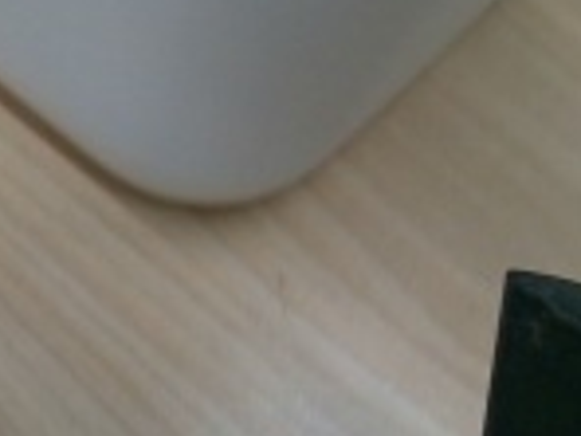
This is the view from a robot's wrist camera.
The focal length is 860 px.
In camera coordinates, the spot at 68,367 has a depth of 15.7 cm.
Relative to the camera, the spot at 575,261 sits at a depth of 21.3 cm.
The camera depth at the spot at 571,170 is 22.8 cm.
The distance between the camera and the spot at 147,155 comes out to 16.8 cm.
